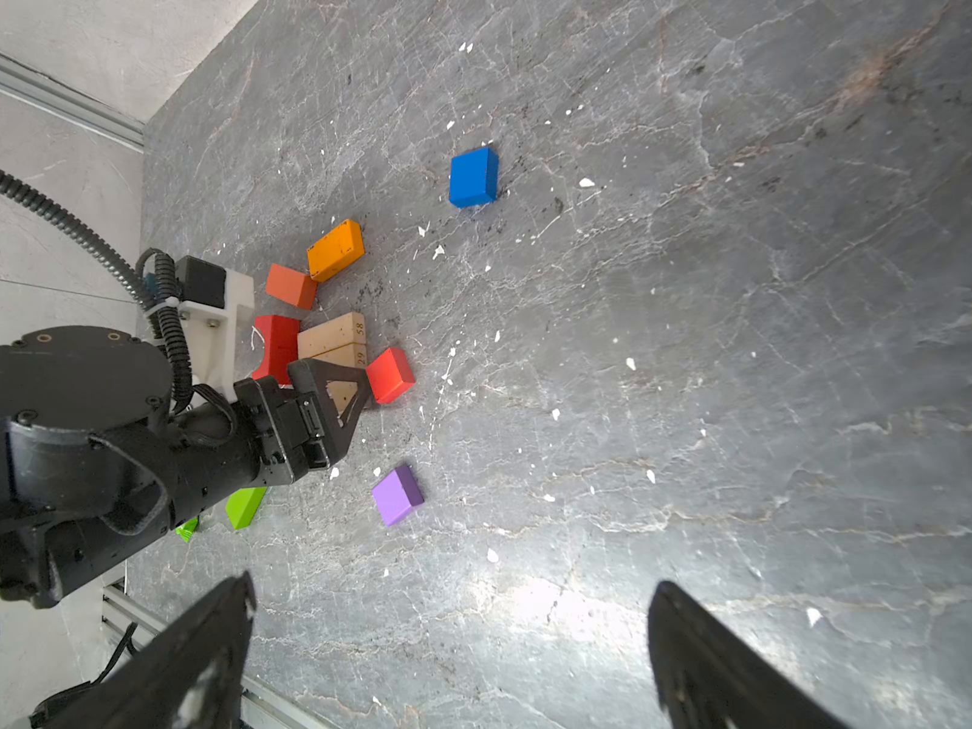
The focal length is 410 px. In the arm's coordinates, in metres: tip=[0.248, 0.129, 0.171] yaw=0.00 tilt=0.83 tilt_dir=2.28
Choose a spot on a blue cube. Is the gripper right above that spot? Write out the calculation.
Blue cube: at (473, 178)
Where the gripper would land: (614, 494)
Gap right in the picture ≈ -0.076 m
Gap up in the picture ≈ 0.189 m
Picture right, in the arm's axes = (cos(yaw), sin(yaw)) = (cos(0.00), sin(0.00)) = (1.000, 0.000)
Picture up, in the arm's axes = (-sin(yaw), cos(yaw)) = (0.000, 1.000)
Move = gap right × picture right + gap up × picture up = -0.076 × (1.000, 0.000) + 0.189 × (0.000, 1.000) = (-0.076, 0.189) m
New position = tip + move = (0.248, 0.129) + (-0.076, 0.189) = (0.172, 0.318) m
Distance to move = √((-0.076)² + 0.189²) = 0.204 m
Lined up (within 0.02 m)? 0.204 ≥ 0.02, so no
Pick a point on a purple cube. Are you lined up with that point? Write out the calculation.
Purple cube: at (396, 496)
Where the gripper would land: (614, 494)
Gap right in the picture ≈ -0.148 m
Gap up in the picture ≈ -0.012 m
Picture right, in the arm's axes = (cos(yaw), sin(yaw)) = (cos(0.00), sin(0.00)) = (1.000, 0.000)
Picture up, in the arm's axes = (-sin(yaw), cos(yaw)) = (0.000, 1.000)
Move = gap right × picture right + gap up × picture up = -0.148 × (1.000, 0.000) + (-0.012) × (0.000, 1.000) = (-0.148, -0.012) m
New position = tip + move = (0.248, 0.129) + (-0.148, -0.012) = (0.100, 0.117) m
Distance to move = √((-0.148)² + (-0.012)²) = 0.148 m
Lined up (within 0.02 m)? 0.148 ≥ 0.02, so no
